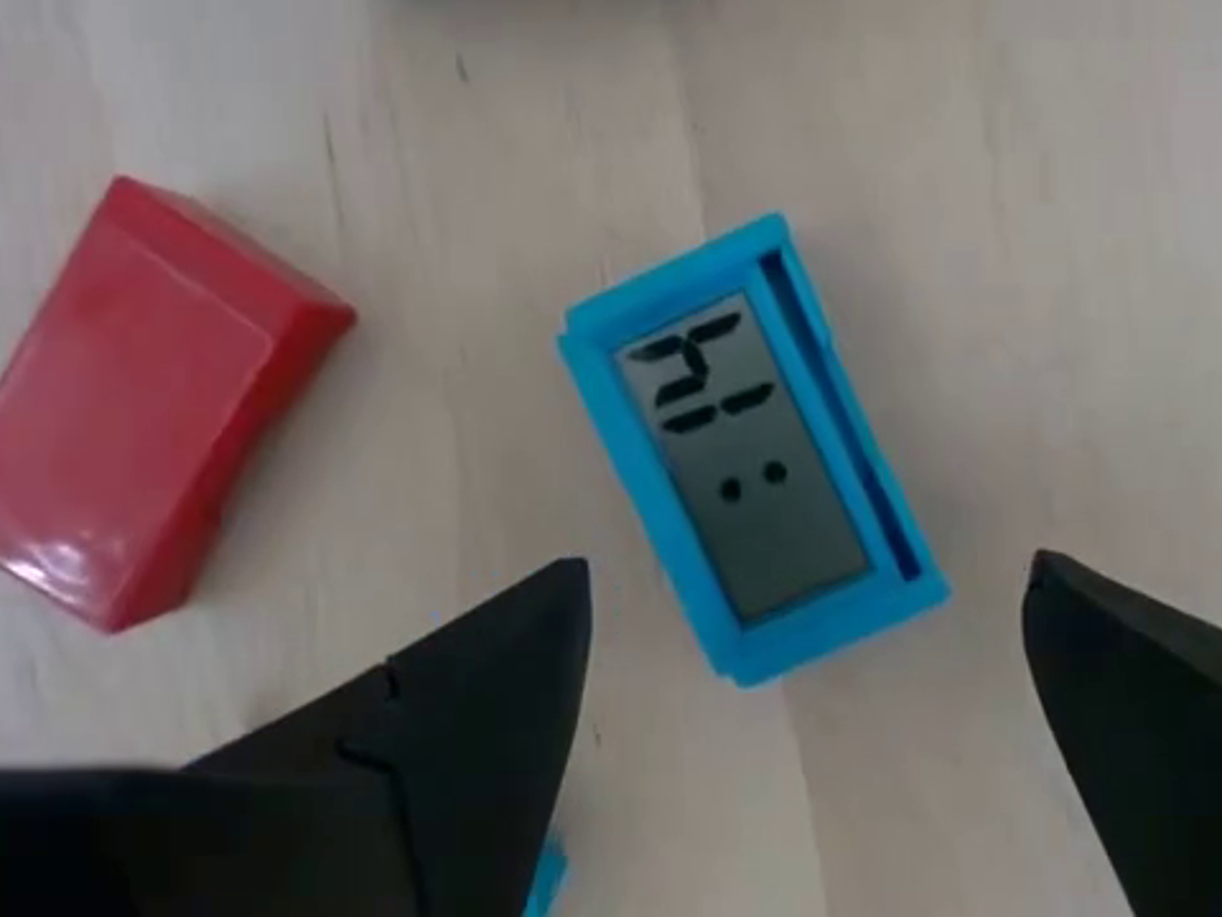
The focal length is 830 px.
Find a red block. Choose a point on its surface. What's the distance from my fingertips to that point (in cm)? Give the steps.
Where the fingertips would meet: at (817, 594), depth: about 10.9 cm
Red block: at (184, 332), depth: about 12.1 cm
Ahead = object depth - fingertip depth = 12.1 - 10.9 = 1.2 cm
Right of the fingertips: about -9.2 cm
Down from the fingertips: about -3.6 cm
Distance = sqrt(ahead^2 + right^2 + down^2) = sqrt(1.2^2 + (-9.2)^2 + (-3.6)^2) = 10.0 cm
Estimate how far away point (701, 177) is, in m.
0.132
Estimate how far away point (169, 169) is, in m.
0.135
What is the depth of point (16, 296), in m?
0.138
